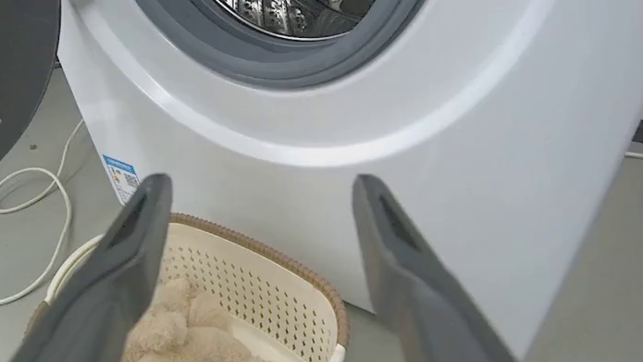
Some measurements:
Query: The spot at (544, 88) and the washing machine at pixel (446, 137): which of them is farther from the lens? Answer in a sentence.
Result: Seen from the camera, of the spot at (544, 88) and the washing machine at pixel (446, 137) the further one is the washing machine at pixel (446, 137).
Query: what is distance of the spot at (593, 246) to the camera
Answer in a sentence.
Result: The spot at (593, 246) has a depth from the camera of 27.6 inches.
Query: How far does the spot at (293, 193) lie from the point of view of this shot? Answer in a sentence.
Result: The spot at (293, 193) lies at roughly 19.9 inches from the camera.
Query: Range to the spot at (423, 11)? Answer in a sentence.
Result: From the lens, the spot at (423, 11) is about 13.5 inches away.
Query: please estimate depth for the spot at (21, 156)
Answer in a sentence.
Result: Looking through the camera, the spot at (21, 156) is about 36.2 inches away.
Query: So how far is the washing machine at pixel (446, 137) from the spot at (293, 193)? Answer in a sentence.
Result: The vector from the washing machine at pixel (446, 137) to the spot at (293, 193) has a length of 7.4 inches.
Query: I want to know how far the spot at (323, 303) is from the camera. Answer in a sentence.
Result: The camera sees the spot at (323, 303) at a depth of 18.6 inches.
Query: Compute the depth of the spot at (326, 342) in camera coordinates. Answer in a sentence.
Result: The image puts the spot at (326, 342) at a depth of 19.8 inches.
